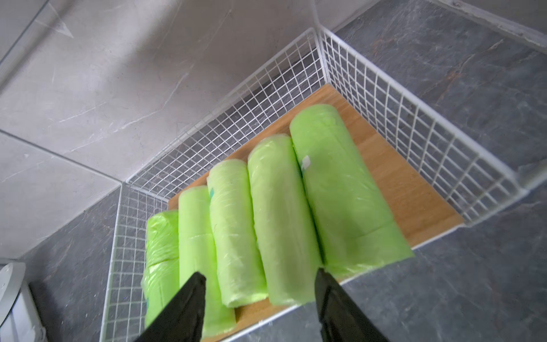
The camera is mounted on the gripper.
> Find the depth of the green rolls. (Unit: m)
0.156
> Right or left: which way to slide the gripper toward the green rolls?
right
